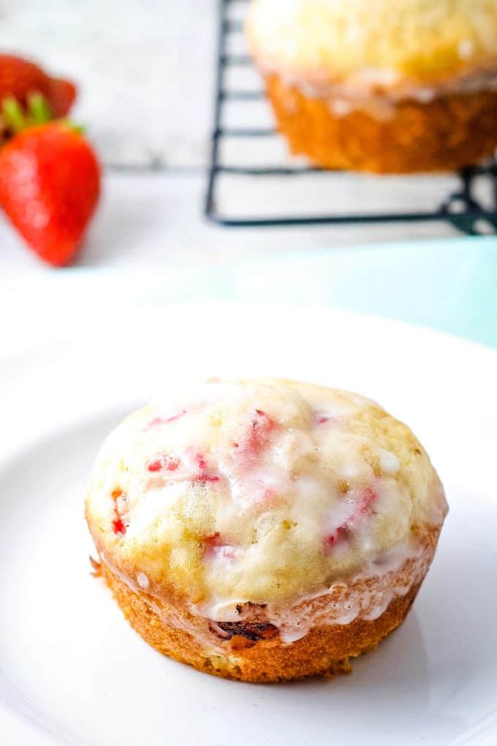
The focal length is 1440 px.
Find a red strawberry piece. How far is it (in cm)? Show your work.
Position in the image: (354, 517)
Edges: (328, 548), (374, 489)
Size in the image = sqrt((374 - 328)^2 + (548 - 489)^2) = 75 px
Real size: about 1.5 cm
Distance = focal length * real size / size in the image = 1440 * 1.5 / 75 = 28.8 cm
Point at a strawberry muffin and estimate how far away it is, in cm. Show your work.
Position in the image: (264, 525)
Edges: (88, 522), (437, 531)
Size in the image = sqrt((437 - 88)^2 + (531 - 522)^2) = 349 px
Real size: about 7.1 cm
Distance = focal length * real size / size in the image = 1440 * 7.1 / 349 = 29.3 cm
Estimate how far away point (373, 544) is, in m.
0.29
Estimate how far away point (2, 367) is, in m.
0.37
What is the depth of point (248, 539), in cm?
28.6
